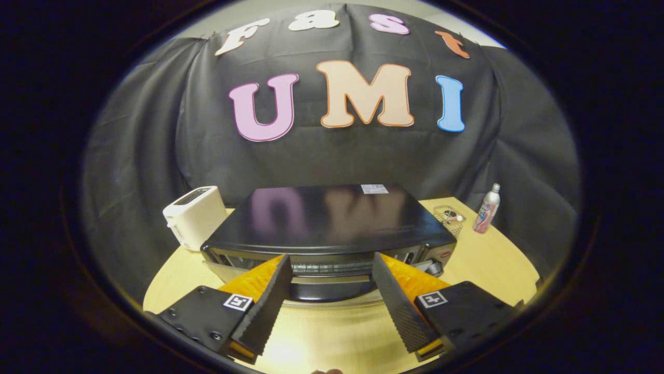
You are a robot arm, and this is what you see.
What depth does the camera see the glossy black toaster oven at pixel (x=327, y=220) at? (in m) About 0.229 m.
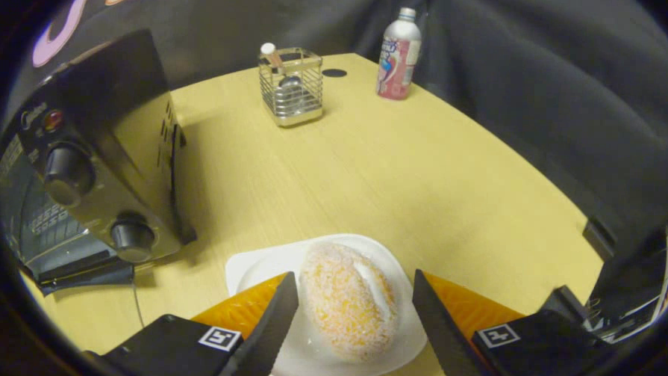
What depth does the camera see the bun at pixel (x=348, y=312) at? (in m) About 0.123 m.
